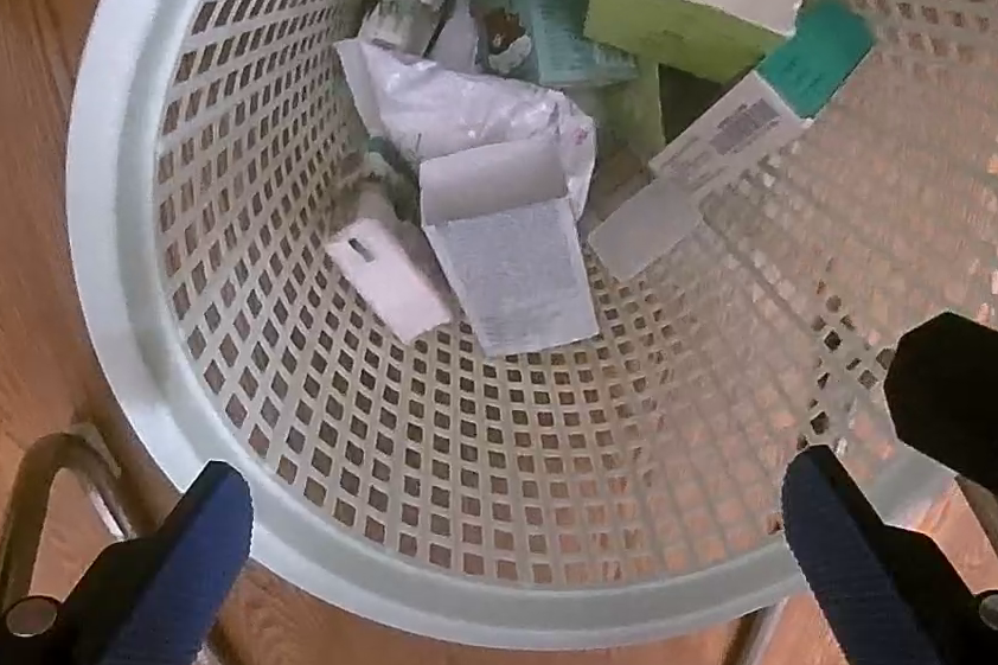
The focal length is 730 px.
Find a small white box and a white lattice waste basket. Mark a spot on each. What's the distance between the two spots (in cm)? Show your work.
Small white box: at (499, 218), depth ≈ 22.1 cm
White lattice waste basket: at (577, 496), depth ≈ 22.7 cm
Difference in the image plane ≈ 9.1 cm
Depth difference = 22.7 − 22.1 = 0.6 cm
Straight-line distance = √(difference in the image plane² + depth difference²) = √(9.1² + 0.6²) = 9.1 cm
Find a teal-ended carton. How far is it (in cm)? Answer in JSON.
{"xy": [782, 95], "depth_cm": 19.1}
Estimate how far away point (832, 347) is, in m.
0.23
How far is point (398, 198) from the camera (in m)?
0.24
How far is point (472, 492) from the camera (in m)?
0.22
